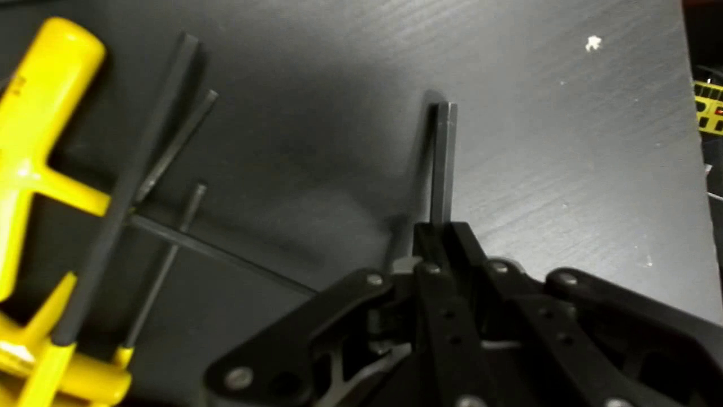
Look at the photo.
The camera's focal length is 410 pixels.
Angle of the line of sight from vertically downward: 23°
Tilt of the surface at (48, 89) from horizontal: 15°
